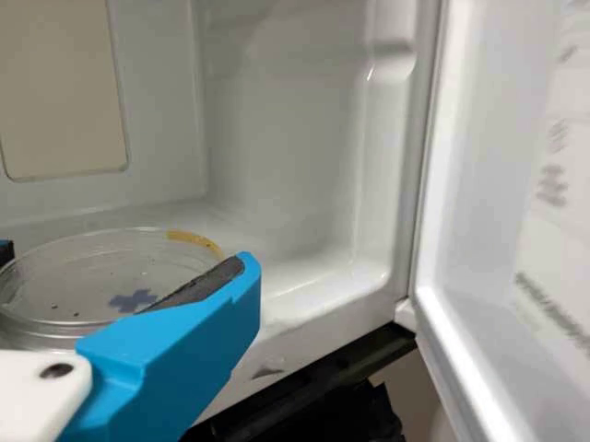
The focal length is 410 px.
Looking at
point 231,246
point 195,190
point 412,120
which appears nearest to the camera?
point 412,120

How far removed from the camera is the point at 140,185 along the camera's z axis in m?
0.418

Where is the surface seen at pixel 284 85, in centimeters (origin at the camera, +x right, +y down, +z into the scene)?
(-0.8, -10.6, 32.5)

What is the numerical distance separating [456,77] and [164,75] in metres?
0.280

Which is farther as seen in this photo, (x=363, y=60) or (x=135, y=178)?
(x=135, y=178)

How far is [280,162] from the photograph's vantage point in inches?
13.55

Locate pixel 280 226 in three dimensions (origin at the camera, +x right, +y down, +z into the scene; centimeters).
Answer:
(-1.2, 0.5, 35.0)

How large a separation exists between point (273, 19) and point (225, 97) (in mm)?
95

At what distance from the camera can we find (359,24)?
10.24 inches

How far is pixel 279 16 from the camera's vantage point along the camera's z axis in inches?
12.44

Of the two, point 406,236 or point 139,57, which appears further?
point 139,57

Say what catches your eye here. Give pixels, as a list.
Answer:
- petri dish [75, 277]

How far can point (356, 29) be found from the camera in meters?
0.263

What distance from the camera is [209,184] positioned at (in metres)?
0.450

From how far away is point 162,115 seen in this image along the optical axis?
41.0cm

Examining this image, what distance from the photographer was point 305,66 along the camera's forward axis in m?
0.304

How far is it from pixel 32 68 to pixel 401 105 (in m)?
0.296

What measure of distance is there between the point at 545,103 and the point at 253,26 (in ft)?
0.832
